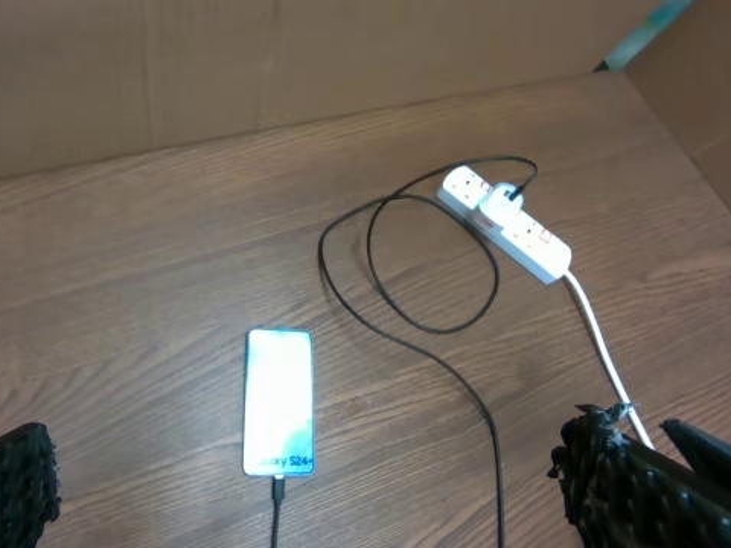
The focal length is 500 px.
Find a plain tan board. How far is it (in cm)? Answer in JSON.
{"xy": [705, 75], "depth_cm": 82.8}
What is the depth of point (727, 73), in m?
0.80
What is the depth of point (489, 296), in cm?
66.6
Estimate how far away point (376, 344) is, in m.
0.60
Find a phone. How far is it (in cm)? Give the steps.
Location: (279, 410)
Opposite edges: (279, 329), (279, 475)
Size in pixels = 475 - 329 = 146 px
Real size ≈ 15.8 cm
Distance from the camera = focal length × real size / size in pixels = 500 × 15.8 / 146 = 54.1 cm
